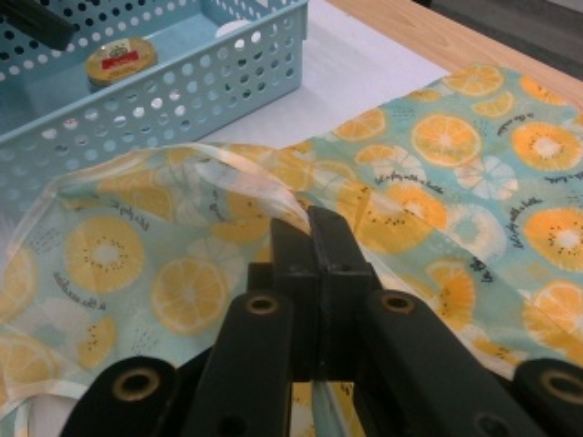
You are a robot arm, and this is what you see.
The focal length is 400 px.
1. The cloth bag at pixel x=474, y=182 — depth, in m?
Roughly 0.285 m from the viewpoint.
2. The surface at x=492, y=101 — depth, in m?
Roughly 0.325 m from the viewpoint.
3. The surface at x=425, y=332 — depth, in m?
Roughly 0.066 m from the viewpoint.
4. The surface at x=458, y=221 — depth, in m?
Roughly 0.267 m from the viewpoint.
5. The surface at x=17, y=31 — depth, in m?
Roughly 0.361 m from the viewpoint.
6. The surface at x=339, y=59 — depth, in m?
Roughly 0.387 m from the viewpoint.
